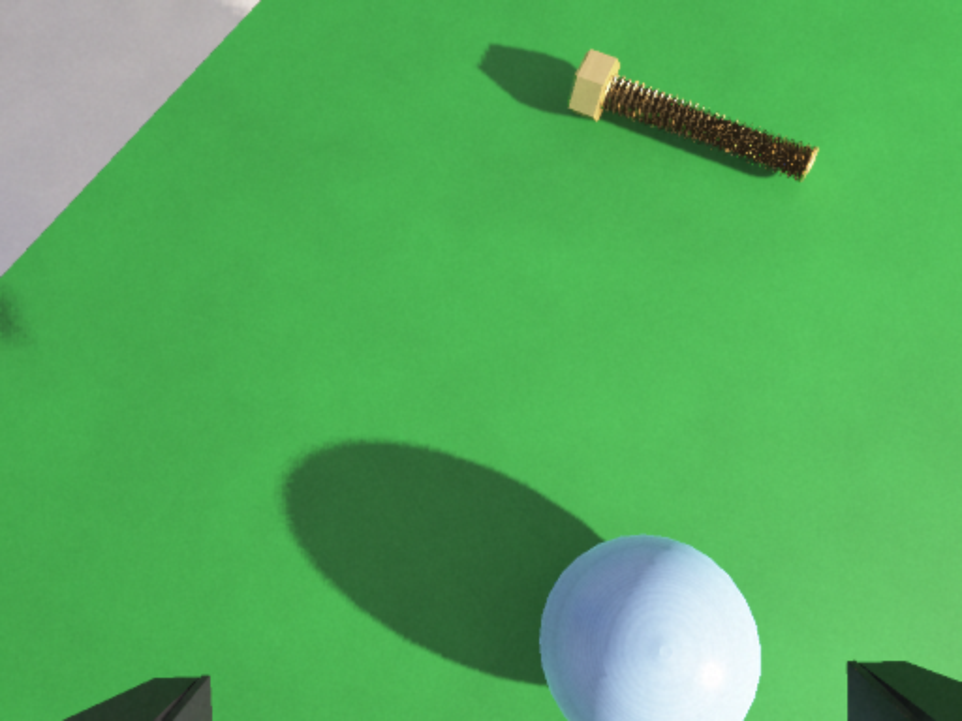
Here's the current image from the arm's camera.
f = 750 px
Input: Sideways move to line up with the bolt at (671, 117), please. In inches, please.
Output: The left/right displacement of the bolt at (671, 117) relative to the tool tip is 2.0in right.
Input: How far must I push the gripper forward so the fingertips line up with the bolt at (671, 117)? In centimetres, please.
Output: The fingertips would come level with the bolt at (671, 117) after a forward move of 14.3cm.
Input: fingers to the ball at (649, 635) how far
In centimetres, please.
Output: The Euclidean distance from the gripper fingertips to the ball at (649, 635) is 6.4cm.
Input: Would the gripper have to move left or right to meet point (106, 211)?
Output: For alignment with point (106, 211), the direction of travel is left.
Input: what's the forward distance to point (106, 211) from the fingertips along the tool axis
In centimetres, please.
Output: The remaining forward travel before the fingers are even with point (106, 211) is 15.2cm.
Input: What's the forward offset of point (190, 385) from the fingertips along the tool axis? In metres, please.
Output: Point (190, 385) lies ahead of the gripper tips, along the gripper axis, by 0.131m.
